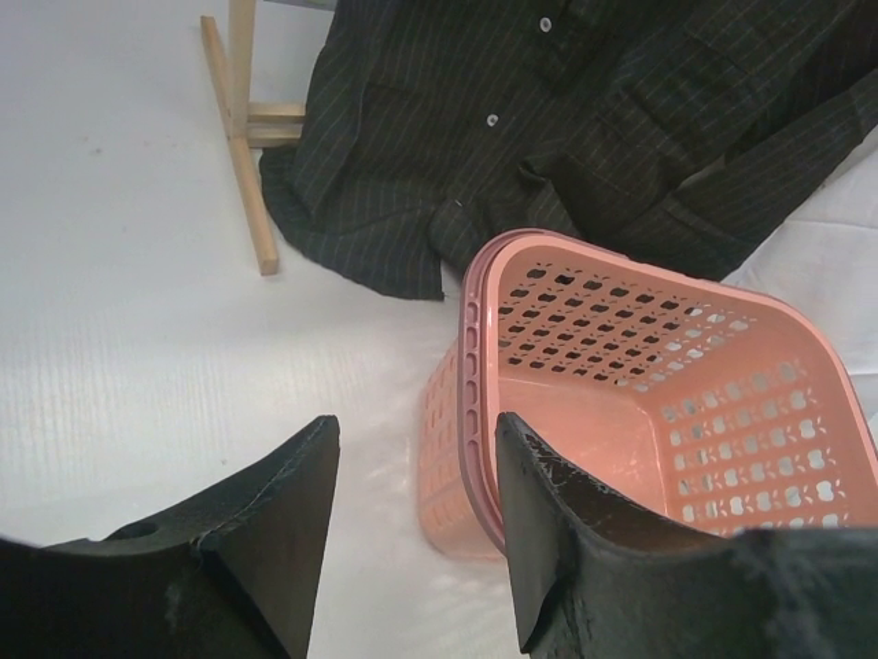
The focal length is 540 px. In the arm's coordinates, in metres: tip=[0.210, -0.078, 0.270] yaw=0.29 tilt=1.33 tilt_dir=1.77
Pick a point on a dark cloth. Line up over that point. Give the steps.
Dark cloth: at (468, 122)
Spot straight below the gripper: (296, 537)
Error right in the picture ≈ 0.111 m
Error up in the picture ≈ 0.386 m
Picture right, in the arm's axes = (cos(yaw), sin(yaw)) = (cos(0.29), sin(0.29)) = (0.958, 0.286)
Picture up, in the arm's axes = (-sin(yaw), cos(yaw)) = (-0.286, 0.958)
Move = error right × picture right + error up × picture up = 0.111 × (0.958, 0.286) + 0.386 × (-0.286, 0.958) = (-0.004, 0.402) m
New position = tip + move = (0.210, -0.078) + (-0.004, 0.402) = (0.206, 0.324) m
Length of the move = √((-0.004)² + 0.402²) = 0.402 m
Lined up before the move (within 0.02 m)? 0.402 ≥ 0.02, so no
